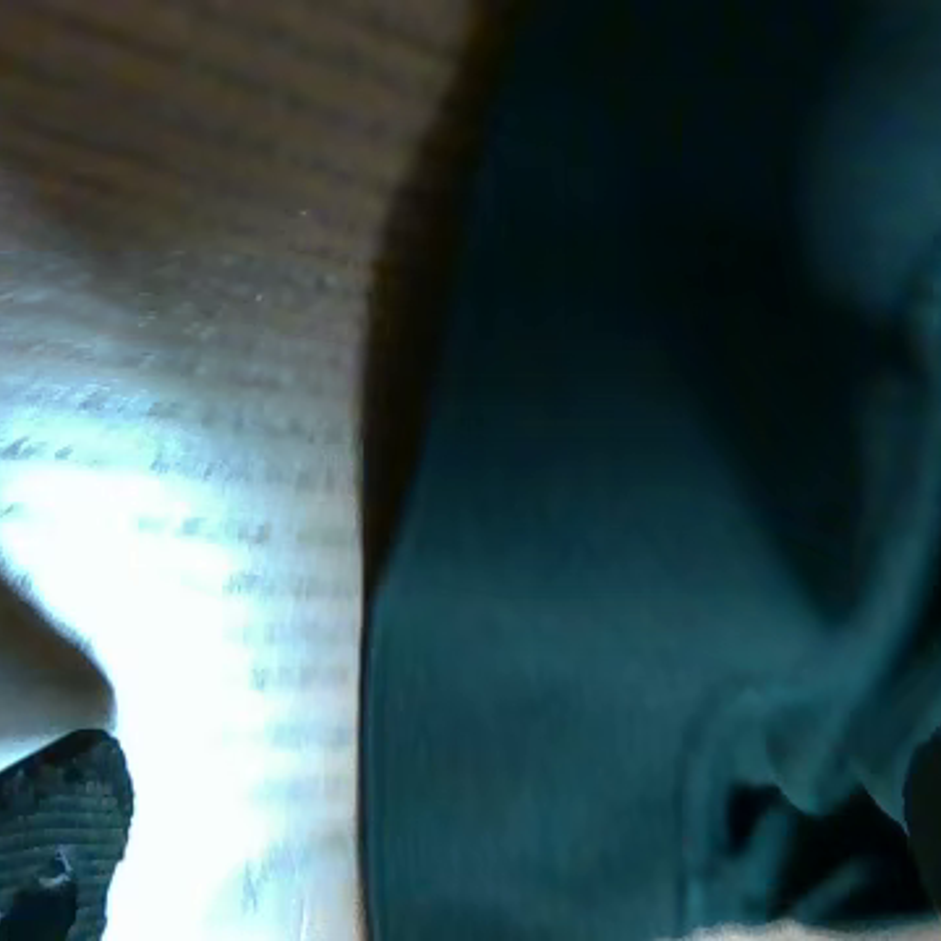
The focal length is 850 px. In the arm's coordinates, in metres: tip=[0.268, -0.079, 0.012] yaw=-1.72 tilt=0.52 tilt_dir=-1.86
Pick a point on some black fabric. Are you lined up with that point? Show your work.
Black fabric: pixel (884, 471)
Where the gripper would land: (426, 647)
Offset right in the image ~ 0.065 m
Offset up in the image ~ 0.016 m
Image right, in the arm's axes = (cos(yaw), sin(yaw)) = (cos(-1.72), sin(-1.72)) = (-0.149, -0.989)
Image up, in the arm's axes = (-sin(yaw), cos(yaw)) = (0.989, -0.149)
Move = offset right * image right + offset up * image up = 0.065 * (-0.149, -0.989) + 0.016 * (0.989, -0.149) = (0.006, -0.067) m
New position = tip + move = (0.268, -0.079) + (0.006, -0.067) = (0.274, -0.146) m
Length of the move = sqrt(0.006**2 + (-0.067)**2) = 0.067 m
Lined up (within 0.02 m)? 0.067 >= 0.02, so no
